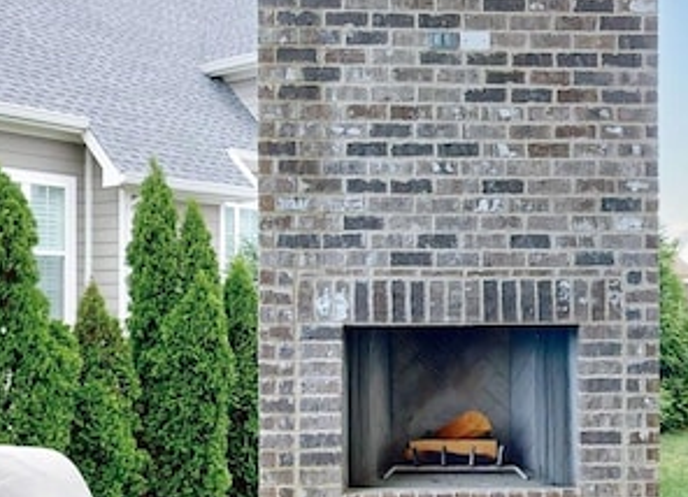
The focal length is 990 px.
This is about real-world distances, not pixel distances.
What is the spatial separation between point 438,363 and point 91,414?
63.8 inches

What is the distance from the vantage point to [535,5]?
391 cm

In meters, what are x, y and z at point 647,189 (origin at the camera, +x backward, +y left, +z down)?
(-3.88, -1.20, -0.23)

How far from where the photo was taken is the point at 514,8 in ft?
12.8

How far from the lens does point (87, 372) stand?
464 cm

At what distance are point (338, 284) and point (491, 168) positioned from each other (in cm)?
75

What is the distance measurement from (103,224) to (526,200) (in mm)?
4368

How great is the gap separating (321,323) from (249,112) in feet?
17.8

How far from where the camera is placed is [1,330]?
4.26 metres

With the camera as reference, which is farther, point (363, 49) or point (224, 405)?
point (224, 405)

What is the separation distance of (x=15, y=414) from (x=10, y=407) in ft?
0.12

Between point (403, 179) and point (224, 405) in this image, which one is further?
point (224, 405)

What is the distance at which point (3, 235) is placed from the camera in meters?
4.29

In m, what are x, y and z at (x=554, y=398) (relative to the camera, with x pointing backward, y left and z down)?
(-4.05, -0.88, 0.62)

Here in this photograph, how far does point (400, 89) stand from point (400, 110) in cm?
8

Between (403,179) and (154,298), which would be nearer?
(403,179)

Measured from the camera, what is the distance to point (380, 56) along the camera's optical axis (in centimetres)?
388

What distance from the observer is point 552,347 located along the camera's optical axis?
4.06 meters

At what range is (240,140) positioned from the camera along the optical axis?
8.52 meters

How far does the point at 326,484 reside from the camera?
3807 millimetres

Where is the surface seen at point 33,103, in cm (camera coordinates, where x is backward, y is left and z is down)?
(-709, 218, -102)
